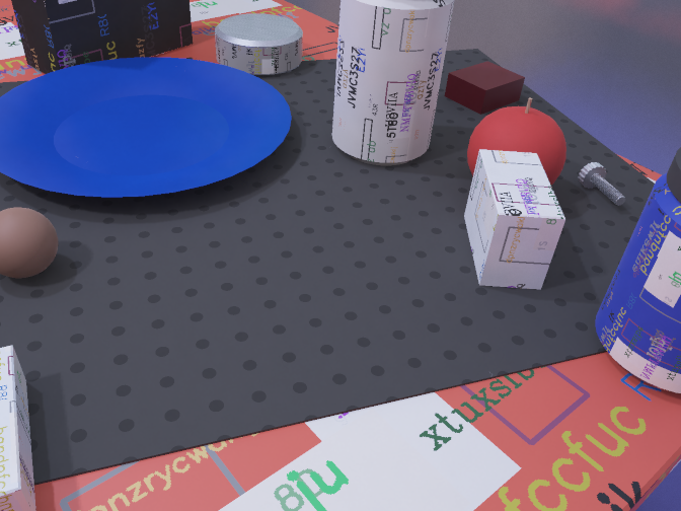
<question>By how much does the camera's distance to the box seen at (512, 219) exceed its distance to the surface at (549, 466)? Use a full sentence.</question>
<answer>The front-to-back separation from the surface at (549, 466) back to the box seen at (512, 219) is 0.062 m.</answer>
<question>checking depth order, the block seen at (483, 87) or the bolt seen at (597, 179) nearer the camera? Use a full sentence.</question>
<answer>Of the block seen at (483, 87) and the bolt seen at (597, 179), the camera is closer to the bolt.</answer>
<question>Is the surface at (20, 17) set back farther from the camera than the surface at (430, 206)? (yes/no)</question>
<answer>Yes.</answer>
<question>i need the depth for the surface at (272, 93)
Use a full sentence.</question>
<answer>The surface at (272, 93) appears at a camera distance of 0.529 m.</answer>
